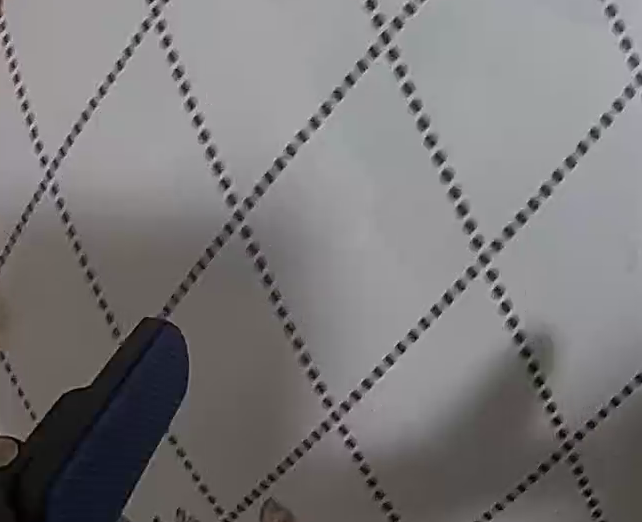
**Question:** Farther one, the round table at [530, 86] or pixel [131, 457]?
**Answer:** The round table at [530, 86]

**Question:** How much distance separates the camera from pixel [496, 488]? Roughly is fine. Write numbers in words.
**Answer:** Seventeen centimetres

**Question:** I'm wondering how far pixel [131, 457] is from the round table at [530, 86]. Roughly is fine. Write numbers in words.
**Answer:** Twelve centimetres

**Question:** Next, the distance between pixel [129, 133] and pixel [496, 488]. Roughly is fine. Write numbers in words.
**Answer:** Fifteen centimetres

